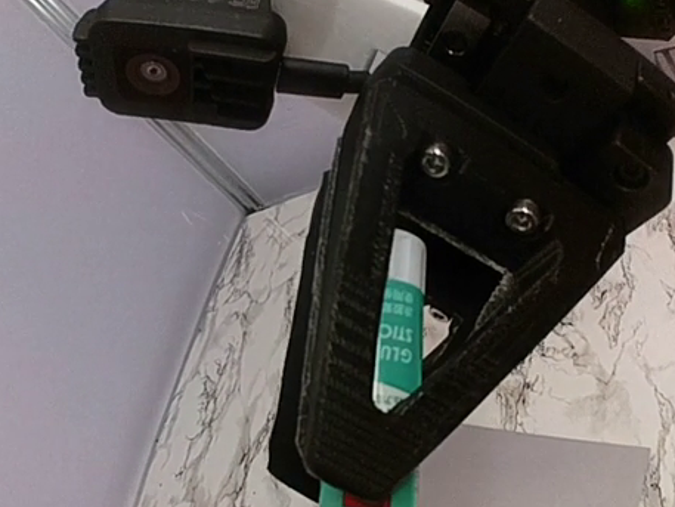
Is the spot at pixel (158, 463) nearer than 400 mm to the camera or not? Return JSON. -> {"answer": false}
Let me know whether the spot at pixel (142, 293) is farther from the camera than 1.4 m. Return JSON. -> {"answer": false}
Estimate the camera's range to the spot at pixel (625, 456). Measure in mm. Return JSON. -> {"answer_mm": 293}
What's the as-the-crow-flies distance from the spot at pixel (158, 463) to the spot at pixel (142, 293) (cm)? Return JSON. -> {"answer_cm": 25.7}
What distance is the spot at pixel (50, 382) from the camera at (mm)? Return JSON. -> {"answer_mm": 576}
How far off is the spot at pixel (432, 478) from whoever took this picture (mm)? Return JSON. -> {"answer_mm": 378}
